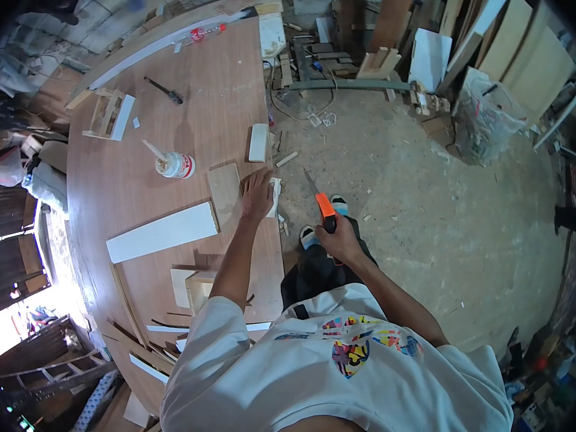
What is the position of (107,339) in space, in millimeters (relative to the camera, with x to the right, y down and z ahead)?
(-1105, 744, 846)

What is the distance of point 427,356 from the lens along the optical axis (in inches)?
8.50

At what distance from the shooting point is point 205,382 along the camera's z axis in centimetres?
17.7

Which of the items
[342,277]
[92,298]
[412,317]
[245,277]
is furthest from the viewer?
[92,298]

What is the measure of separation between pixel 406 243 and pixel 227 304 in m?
1.446

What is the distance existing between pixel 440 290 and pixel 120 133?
234.4 cm

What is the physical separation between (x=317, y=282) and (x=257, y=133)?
46.2 centimetres

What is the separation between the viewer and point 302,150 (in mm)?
1411

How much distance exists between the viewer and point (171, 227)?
0.695 meters

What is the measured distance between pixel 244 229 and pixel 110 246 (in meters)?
0.745

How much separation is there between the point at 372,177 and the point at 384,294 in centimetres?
115.6

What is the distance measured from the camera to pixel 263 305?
70.9 cm

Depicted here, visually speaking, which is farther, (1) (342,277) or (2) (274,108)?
(2) (274,108)

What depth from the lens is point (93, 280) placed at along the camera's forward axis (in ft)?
2.671

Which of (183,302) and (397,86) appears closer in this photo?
(183,302)

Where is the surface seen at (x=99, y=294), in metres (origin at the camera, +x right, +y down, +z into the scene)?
(-1.033, 0.419, 0.821)

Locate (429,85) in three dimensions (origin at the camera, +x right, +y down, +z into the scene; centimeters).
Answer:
(98.3, -91.8, 111.0)

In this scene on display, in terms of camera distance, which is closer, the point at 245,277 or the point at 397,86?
the point at 245,277

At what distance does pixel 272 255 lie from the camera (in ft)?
2.253

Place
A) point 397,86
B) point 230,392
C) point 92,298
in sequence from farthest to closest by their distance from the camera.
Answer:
1. point 397,86
2. point 92,298
3. point 230,392

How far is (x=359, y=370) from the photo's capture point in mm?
232

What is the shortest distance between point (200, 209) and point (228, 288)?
36.7cm

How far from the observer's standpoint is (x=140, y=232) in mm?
730
